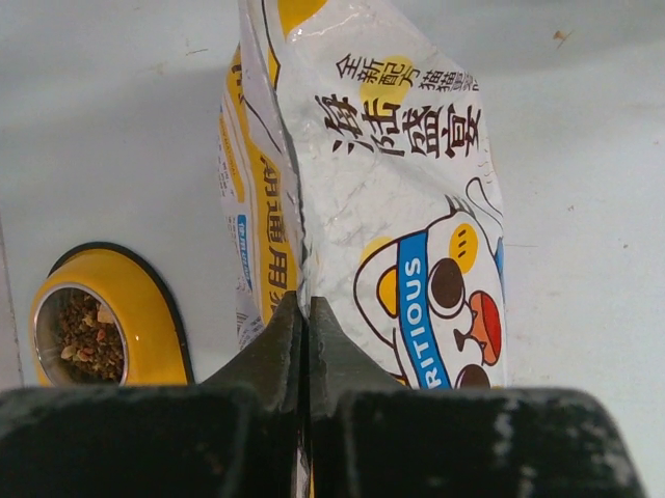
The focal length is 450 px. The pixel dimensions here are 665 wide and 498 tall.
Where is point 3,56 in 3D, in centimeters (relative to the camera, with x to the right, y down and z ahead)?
(-38.7, -22.7, 50.4)

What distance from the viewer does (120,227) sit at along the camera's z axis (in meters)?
0.479

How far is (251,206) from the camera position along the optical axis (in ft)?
0.579

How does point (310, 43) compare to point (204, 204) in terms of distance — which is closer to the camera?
point (310, 43)

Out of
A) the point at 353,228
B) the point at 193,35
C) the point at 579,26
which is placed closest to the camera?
the point at 353,228

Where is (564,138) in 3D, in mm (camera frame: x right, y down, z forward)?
(166, -80, 327)

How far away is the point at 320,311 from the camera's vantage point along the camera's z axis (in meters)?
0.124

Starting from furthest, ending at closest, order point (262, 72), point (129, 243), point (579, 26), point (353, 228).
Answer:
point (129, 243) → point (579, 26) → point (353, 228) → point (262, 72)

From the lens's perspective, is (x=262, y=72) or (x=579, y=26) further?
(x=579, y=26)

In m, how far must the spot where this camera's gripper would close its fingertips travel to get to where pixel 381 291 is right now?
0.033

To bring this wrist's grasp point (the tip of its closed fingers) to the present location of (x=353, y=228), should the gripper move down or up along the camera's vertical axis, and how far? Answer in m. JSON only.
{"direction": "up", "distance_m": 0.025}

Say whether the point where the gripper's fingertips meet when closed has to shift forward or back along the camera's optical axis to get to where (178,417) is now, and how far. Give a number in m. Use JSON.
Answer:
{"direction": "back", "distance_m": 0.117}

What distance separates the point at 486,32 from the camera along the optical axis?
333 mm

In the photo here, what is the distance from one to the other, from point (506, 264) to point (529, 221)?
0.036 meters

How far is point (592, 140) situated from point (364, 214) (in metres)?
0.244

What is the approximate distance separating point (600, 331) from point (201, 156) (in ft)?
1.221

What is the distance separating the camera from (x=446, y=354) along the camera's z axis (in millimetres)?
188

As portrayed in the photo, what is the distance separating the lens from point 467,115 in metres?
0.211

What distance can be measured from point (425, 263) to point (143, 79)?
1.266 ft

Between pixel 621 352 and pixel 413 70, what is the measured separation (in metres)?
0.283

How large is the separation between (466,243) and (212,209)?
0.969 feet

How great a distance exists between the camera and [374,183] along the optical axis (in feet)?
0.536

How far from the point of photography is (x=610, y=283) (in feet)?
1.087

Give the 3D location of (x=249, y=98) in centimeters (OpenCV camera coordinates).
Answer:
(-2.7, -4.9, 14.3)

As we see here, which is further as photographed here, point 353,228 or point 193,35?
point 193,35

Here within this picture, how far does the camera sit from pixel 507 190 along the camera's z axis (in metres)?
0.345

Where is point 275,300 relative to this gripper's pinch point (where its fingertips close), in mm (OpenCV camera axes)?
(-13, 2, 21)
